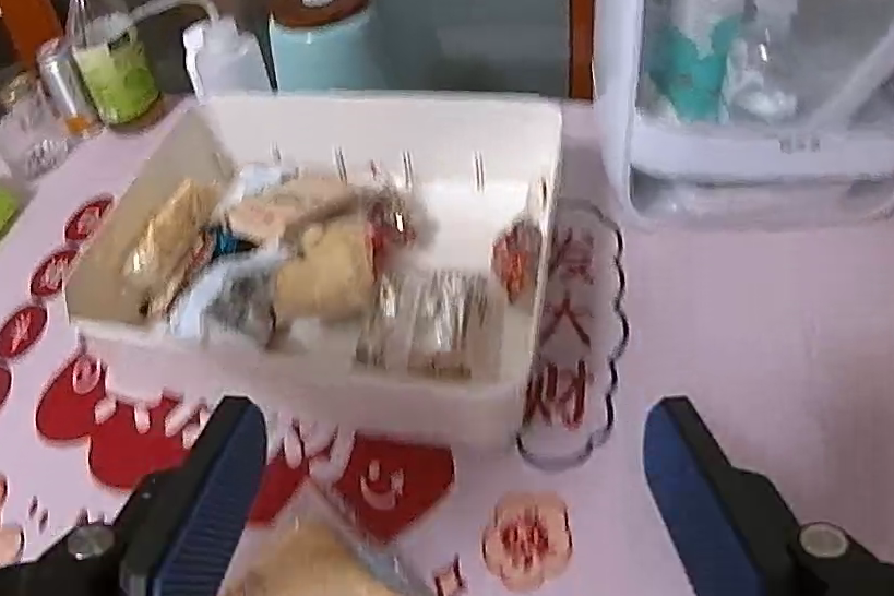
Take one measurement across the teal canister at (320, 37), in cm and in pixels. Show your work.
Real span ≈ 9.4 cm
Edge pixels: (271, 46), (378, 27)
Span in pixels = √((378 - 271)² + (46 - 27)²) = 109 px
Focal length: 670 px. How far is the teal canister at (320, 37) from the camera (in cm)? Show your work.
Distance from the camera = focal length · real span / span in pixels = 670 · 9.4 / 109 = 57.8 cm
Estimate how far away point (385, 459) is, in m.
0.395
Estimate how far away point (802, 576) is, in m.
0.067
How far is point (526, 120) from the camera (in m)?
0.500
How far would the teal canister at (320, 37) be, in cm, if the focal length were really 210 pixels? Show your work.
Distance from the camera = focal length · real span / span in pixels = 210 · 9.4 / 109 = 18.1 cm
